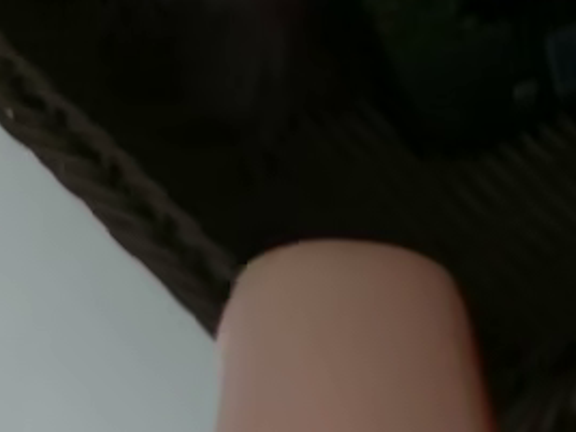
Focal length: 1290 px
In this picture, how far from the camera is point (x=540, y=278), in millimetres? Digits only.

365

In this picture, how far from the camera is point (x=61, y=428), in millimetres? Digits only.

391

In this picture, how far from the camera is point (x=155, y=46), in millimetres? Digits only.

350

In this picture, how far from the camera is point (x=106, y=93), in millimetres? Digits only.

355

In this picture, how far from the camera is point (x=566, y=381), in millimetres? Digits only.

262

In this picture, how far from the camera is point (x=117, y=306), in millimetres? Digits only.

401

